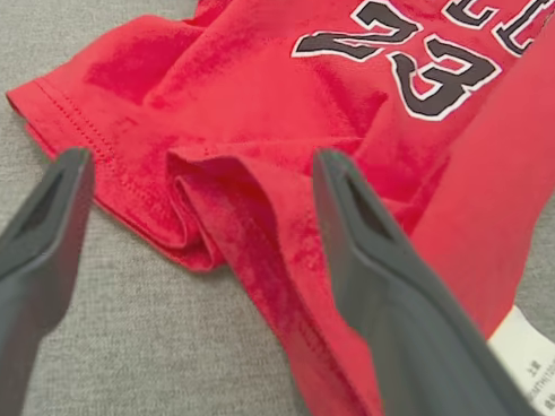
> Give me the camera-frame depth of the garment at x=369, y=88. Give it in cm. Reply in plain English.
The camera is separated from the garment at x=369, y=88 by 25 cm.
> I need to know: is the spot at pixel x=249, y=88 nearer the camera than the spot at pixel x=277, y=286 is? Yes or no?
no
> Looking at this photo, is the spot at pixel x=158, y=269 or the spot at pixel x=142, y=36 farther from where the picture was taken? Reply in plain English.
As for the spot at pixel x=158, y=269 and the spot at pixel x=142, y=36, the farther away is the spot at pixel x=142, y=36.
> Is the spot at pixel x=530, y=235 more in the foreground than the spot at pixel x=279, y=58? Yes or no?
yes
